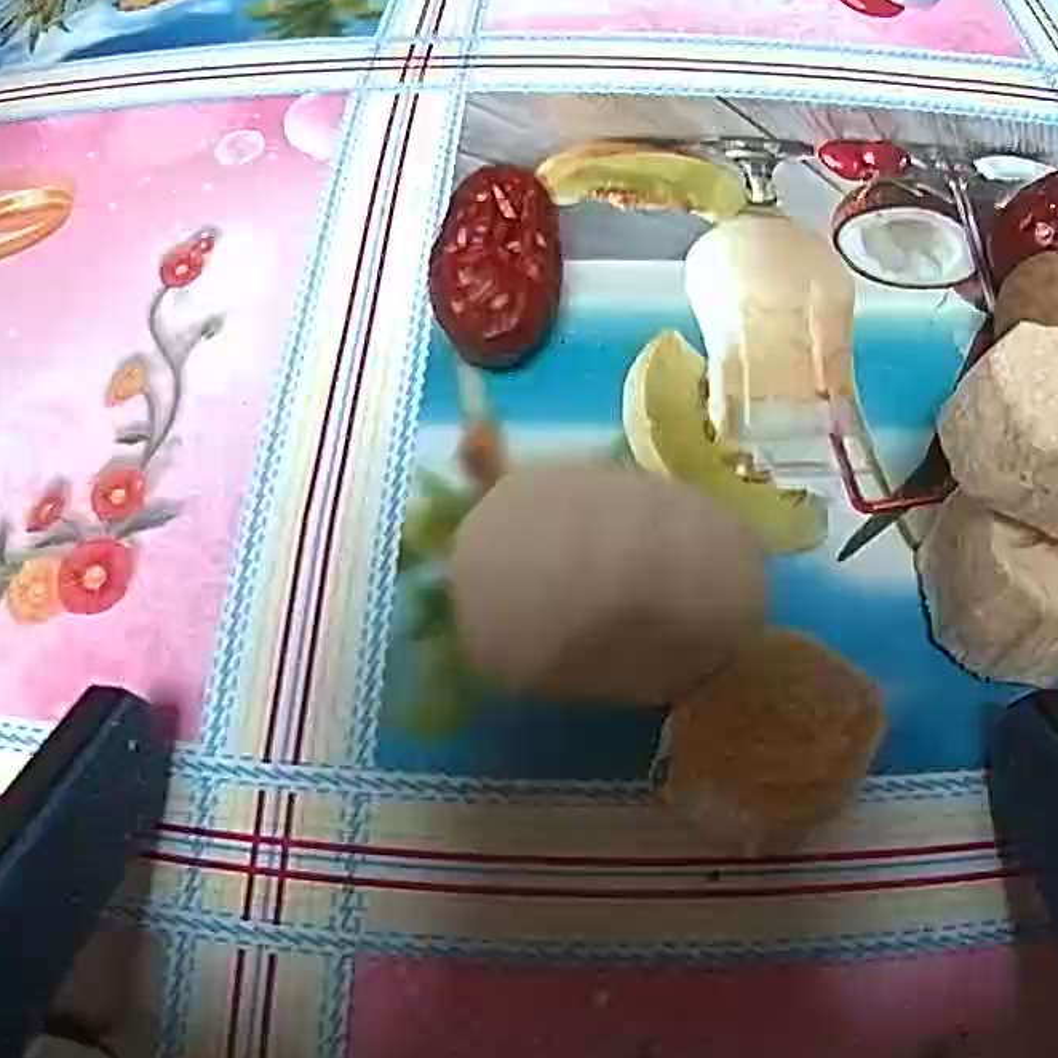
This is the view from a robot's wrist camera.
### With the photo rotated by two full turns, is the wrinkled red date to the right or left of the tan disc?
Left

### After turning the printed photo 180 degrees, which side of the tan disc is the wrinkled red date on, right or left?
Right

